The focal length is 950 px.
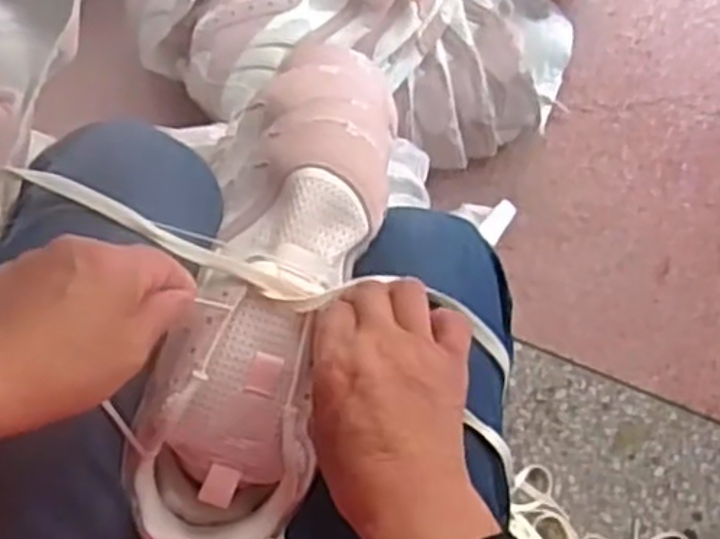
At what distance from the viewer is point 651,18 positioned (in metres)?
1.048

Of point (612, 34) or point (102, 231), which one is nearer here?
point (102, 231)

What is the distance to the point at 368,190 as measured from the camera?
1.650ft

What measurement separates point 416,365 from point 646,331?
62.4 centimetres

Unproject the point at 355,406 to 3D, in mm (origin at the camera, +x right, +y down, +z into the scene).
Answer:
(-2, 60, 414)

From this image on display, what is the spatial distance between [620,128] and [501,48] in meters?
0.224

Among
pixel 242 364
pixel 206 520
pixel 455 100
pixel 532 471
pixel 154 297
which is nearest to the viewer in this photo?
pixel 154 297

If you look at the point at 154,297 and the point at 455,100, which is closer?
the point at 154,297

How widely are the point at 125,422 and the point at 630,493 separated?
0.656m

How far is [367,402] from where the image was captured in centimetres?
41.2

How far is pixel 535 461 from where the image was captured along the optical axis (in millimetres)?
950

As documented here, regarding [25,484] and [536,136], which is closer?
[25,484]

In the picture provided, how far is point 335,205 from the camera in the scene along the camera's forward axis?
49.2cm

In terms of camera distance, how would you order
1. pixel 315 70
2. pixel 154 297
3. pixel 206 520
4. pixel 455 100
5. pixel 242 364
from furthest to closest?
pixel 455 100 → pixel 315 70 → pixel 206 520 → pixel 242 364 → pixel 154 297

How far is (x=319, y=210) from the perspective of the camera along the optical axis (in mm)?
488

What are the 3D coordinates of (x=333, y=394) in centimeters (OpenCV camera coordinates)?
(-1.2, 5.6, 41.9)

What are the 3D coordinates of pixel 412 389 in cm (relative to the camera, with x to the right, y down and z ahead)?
(2.3, 5.3, 42.2)

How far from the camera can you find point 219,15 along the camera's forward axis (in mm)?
819

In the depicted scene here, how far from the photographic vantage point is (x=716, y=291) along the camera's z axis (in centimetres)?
101.0

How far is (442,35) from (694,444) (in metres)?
0.499

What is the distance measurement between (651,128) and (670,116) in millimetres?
28

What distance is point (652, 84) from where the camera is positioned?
1029mm

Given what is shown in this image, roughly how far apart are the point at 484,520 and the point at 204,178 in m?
0.242
